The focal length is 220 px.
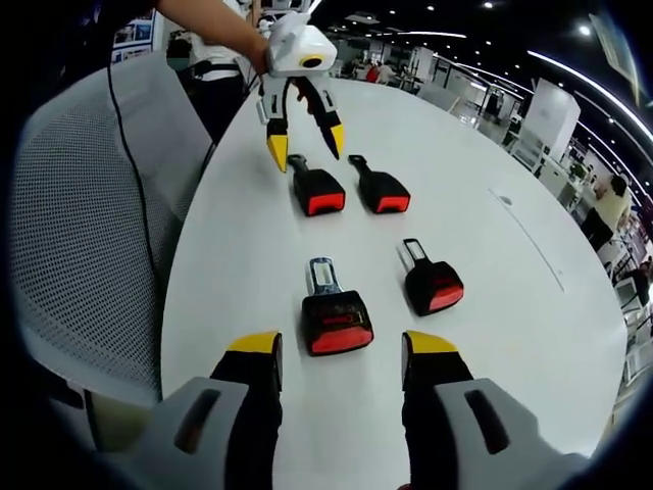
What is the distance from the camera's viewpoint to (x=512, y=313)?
0.203 meters

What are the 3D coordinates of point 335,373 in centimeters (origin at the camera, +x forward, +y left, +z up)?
(15.0, -0.1, -10.2)

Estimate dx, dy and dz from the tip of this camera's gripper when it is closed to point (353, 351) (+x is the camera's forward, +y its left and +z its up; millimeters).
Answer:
(39, -13, -27)

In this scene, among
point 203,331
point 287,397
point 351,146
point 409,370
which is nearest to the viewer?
point 409,370

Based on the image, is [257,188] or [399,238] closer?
[399,238]

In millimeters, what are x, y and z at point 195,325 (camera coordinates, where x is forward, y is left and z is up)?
(154, 122, -71)

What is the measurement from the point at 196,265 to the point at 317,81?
272 millimetres

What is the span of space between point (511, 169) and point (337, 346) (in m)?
0.933

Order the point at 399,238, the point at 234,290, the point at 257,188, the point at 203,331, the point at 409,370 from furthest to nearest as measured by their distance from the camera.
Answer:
the point at 257,188, the point at 399,238, the point at 234,290, the point at 203,331, the point at 409,370

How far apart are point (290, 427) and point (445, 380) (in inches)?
4.85

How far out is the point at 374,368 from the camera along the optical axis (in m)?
0.156

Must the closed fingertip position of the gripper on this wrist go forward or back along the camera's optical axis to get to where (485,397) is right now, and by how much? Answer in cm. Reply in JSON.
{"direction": "back", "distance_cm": 8.1}

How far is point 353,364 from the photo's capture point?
0.514ft

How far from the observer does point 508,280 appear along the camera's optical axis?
0.241 meters

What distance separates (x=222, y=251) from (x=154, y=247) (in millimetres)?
88

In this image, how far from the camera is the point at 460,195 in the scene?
1.210 ft

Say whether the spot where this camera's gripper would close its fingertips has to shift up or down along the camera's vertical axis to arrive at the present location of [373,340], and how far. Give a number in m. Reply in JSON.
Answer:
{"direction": "down", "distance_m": 0.021}

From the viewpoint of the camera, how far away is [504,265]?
260 mm

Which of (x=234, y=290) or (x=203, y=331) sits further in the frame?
(x=234, y=290)

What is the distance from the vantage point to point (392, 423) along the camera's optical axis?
12.3cm

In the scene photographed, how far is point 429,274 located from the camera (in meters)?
0.194

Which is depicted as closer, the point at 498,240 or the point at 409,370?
the point at 409,370

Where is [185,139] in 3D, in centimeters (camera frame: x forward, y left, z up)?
(28.0, 25.9, 18.3)

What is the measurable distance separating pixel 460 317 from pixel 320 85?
13.01 inches

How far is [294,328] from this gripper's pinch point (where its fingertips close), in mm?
60

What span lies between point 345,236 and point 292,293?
9.4 centimetres

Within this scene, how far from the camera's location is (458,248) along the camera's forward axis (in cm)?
26.8
